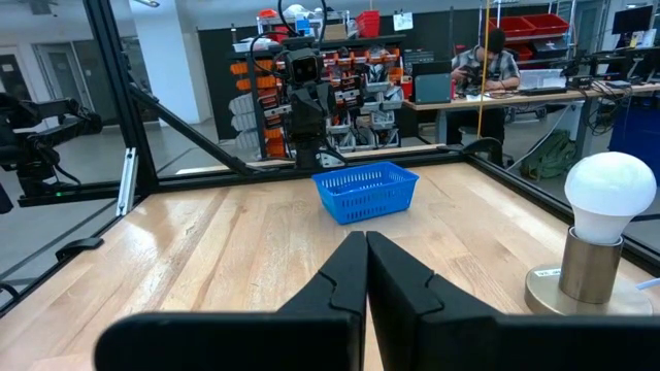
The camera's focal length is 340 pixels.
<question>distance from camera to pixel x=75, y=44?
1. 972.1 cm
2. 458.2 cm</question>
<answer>2.</answer>
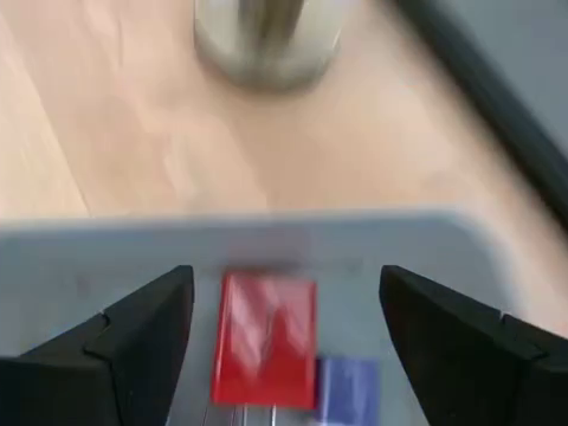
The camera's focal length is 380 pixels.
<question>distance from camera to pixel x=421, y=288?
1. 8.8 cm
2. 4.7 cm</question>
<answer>1.</answer>
